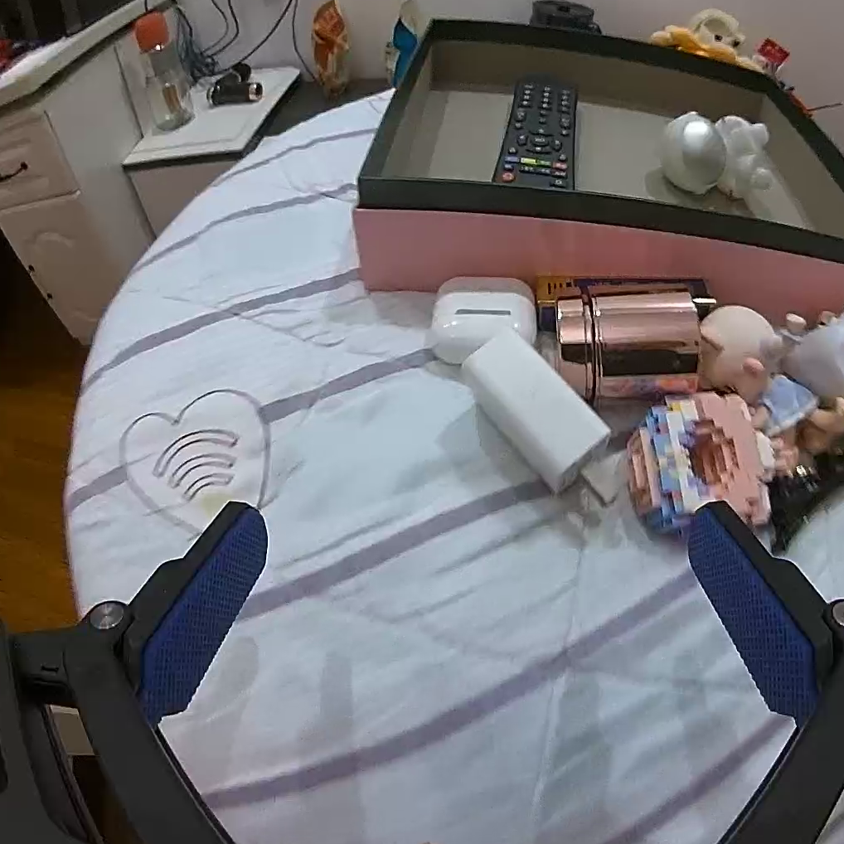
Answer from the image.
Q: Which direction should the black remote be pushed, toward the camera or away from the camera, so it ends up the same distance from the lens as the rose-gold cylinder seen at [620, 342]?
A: toward the camera
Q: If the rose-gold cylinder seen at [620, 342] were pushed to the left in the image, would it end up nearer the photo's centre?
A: yes
